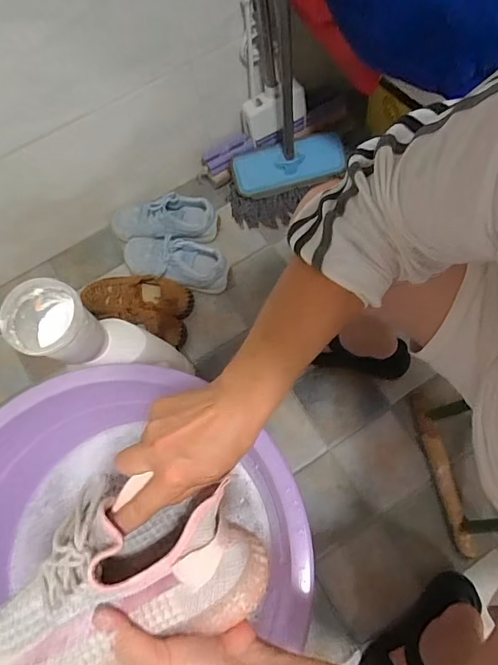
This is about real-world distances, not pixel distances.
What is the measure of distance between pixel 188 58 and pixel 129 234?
36.9cm

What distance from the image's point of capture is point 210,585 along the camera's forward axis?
0.316 m

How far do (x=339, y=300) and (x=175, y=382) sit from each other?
26.8 centimetres

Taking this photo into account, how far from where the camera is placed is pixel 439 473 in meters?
0.780

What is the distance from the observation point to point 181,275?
0.909m

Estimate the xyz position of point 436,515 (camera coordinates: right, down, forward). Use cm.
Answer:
(33.3, 32.4, 75.8)

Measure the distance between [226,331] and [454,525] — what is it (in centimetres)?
55.5

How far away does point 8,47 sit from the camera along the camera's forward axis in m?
0.661

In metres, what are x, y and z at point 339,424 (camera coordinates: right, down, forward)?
(0.176, 0.177, 0.837)

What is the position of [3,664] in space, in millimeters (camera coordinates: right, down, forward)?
(-177, 241, 325)

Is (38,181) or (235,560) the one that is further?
(38,181)

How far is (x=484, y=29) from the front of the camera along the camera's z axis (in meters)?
0.562

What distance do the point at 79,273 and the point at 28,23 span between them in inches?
17.89

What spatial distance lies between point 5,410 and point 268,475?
33.4 cm

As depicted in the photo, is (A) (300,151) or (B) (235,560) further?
(A) (300,151)

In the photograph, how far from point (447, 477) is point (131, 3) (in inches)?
36.82

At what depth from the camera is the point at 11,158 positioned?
2.644 ft

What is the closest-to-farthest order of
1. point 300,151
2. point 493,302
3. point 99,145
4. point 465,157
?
point 465,157 → point 493,302 → point 99,145 → point 300,151

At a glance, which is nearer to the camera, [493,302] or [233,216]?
[493,302]

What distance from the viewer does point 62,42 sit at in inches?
27.30

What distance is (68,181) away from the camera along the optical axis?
89.5 centimetres

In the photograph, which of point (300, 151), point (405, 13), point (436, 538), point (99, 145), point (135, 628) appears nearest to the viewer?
point (135, 628)

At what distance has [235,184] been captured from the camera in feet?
3.298
